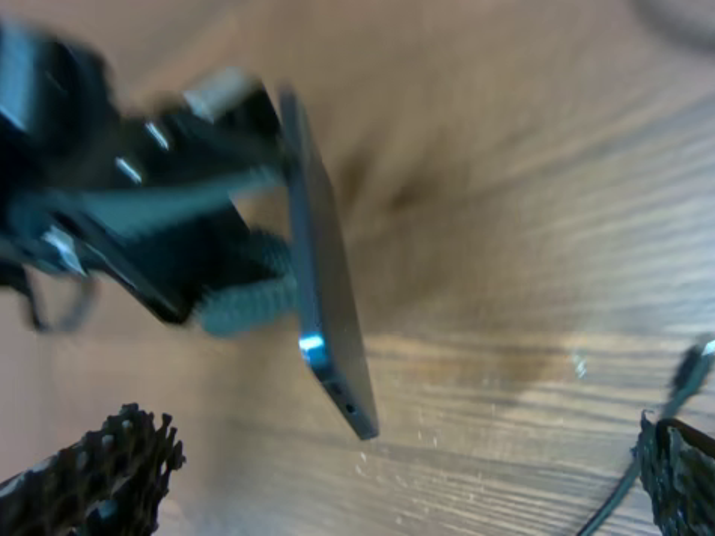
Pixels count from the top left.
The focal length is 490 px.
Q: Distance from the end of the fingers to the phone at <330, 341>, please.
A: About 0.064 meters
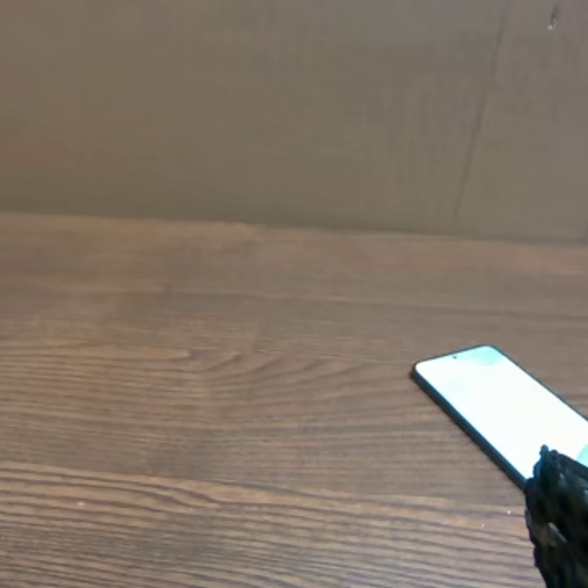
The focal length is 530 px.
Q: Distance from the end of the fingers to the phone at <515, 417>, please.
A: About 0.302 meters
